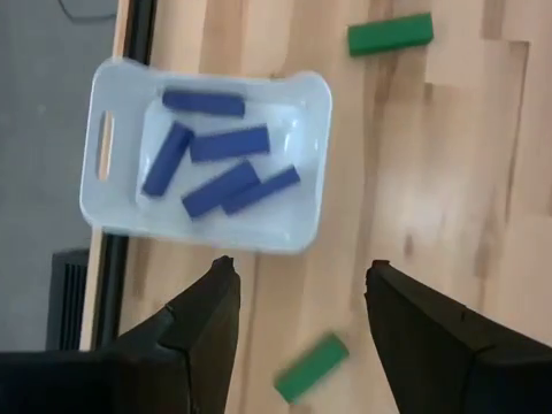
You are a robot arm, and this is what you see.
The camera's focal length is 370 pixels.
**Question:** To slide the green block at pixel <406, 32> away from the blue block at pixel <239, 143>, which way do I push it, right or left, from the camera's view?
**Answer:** right

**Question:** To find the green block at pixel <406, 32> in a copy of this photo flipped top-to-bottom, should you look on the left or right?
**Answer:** right

